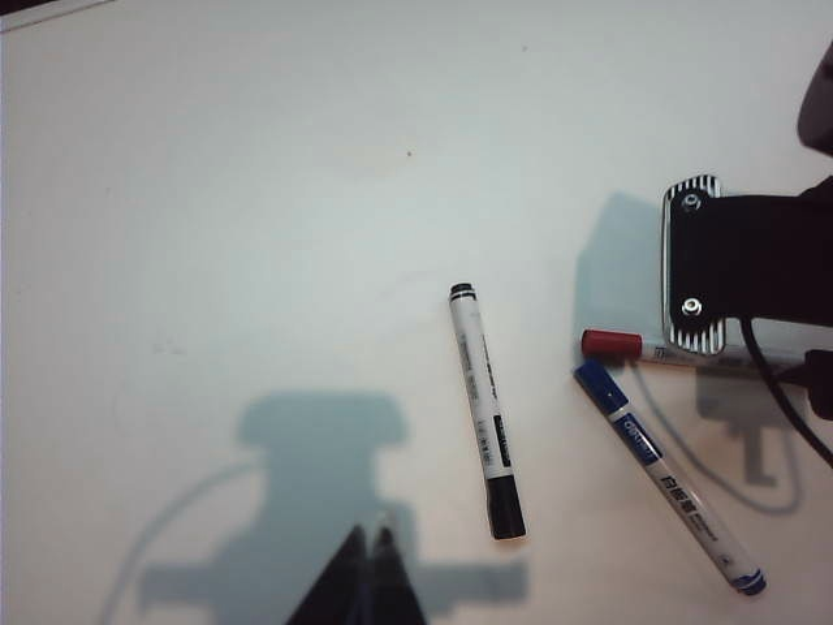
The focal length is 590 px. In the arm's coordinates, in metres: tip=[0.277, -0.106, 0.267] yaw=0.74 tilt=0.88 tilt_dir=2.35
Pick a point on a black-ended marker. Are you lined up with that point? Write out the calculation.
Black-ended marker: pixel (501, 494)
Going straight down, the gripper lands at: (424, 547)
Gap right in the image: about 0.041 m
Gap up in the image: about 0.027 m
Image right, in the arm's axes = (cos(yaw), sin(yaw)) = (cos(0.74), sin(0.74)) = (0.738, 0.674)
Image up, in the arm's axes = (-sin(yaw), cos(yaw)) = (-0.674, 0.738)
Move = gap right * image right + gap up * image up = 0.041 * (0.738, 0.674) + 0.027 * (-0.674, 0.738) = (0.012, 0.048) m
New position = tip + move = (0.277, -0.106) + (0.012, 0.048) = (0.289, -0.058) m
Distance to move = sqrt(0.012^2 + 0.048^2) = 0.049 m
Lined up (within 0.02 m)? 0.049 >= 0.02, so no
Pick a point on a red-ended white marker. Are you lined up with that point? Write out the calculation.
Red-ended white marker: pixel (600, 344)
Going straight down, the gripper lands at: (424, 547)
Gap right in the image: about 0.099 m
Gap up in the image: about 0.111 m
Image right, in the arm's axes = (cos(yaw), sin(yaw)) = (cos(0.74), sin(0.74)) = (0.738, 0.674)
Image up, in the arm's axes = (-sin(yaw), cos(yaw)) = (-0.674, 0.738)
Move = gap right * image right + gap up * image up = 0.099 * (0.738, 0.674) + 0.111 * (-0.674, 0.738) = (-0.002, 0.149) m
New position = tip + move = (0.277, -0.106) + (-0.002, 0.149) = (0.275, 0.043) m
Distance to move = sqrt((-0.002)^2 + 0.149^2) = 0.149 m
Lined up (within 0.02 m)? 0.149 >= 0.02, so no
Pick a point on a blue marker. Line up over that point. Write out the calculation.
Blue marker: pixel (724, 550)
Going straight down, the gripper lands at: (424, 547)
Gap right in the image: about 0.157 m
Gap up in the image: about 0.003 m
Image right, in the arm's axes = (cos(yaw), sin(yaw)) = (cos(0.74), sin(0.74)) = (0.738, 0.674)
Image up, in the arm's axes = (-sin(yaw), cos(yaw)) = (-0.674, 0.738)
Move = gap right * image right + gap up * image up = 0.157 * (0.738, 0.674) + 0.003 * (-0.674, 0.738) = (0.114, 0.108) m
New position = tip + move = (0.277, -0.106) + (0.114, 0.108) = (0.391, 0.002) m
Distance to move = sqrt(0.114^2 + 0.108^2) = 0.157 m
Lined up to begin with (within 0.02 m)? 0.157 >= 0.02, so no
